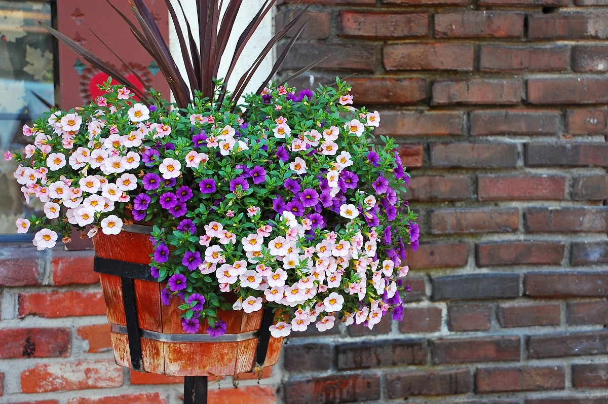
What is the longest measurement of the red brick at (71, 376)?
About 22 centimetres, I think.
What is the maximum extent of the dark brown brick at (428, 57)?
20 centimetres or so.
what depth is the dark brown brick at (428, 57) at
It's about 188 centimetres away.
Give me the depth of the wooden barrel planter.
Maybe 140 centimetres.
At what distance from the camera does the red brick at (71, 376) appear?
I'd say 182 centimetres.
